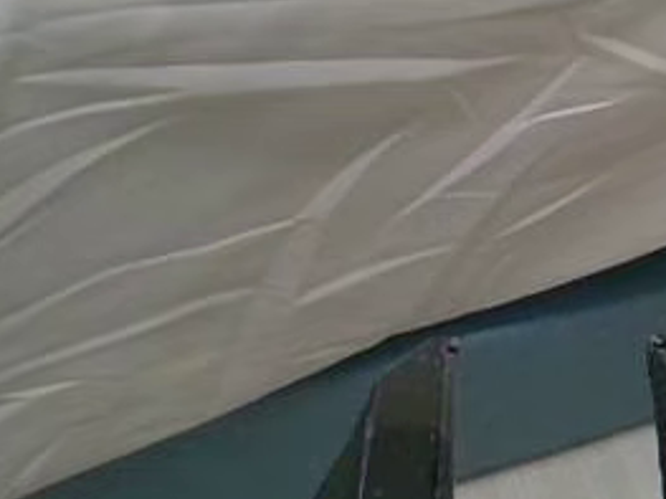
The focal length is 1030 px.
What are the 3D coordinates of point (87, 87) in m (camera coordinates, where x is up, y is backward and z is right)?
(0.039, -0.257, -0.058)

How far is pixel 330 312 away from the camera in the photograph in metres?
0.35

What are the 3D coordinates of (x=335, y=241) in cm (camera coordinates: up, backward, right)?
(0.2, -32.7, 0.2)

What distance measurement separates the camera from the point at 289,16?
0.849ft

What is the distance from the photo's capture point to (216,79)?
0.27 m

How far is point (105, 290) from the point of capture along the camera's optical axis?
1.023ft

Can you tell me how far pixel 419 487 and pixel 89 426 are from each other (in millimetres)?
297

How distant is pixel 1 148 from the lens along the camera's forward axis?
0.865ft

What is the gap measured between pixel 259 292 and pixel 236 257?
0.068ft

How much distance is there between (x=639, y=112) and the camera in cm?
32.3

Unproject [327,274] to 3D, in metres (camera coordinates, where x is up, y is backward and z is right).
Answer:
(-0.008, -0.338, -0.001)

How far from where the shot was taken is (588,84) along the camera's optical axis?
0.31 metres

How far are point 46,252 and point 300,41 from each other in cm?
9.2

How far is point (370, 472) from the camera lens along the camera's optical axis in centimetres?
8.3

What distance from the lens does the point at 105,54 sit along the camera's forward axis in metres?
0.25
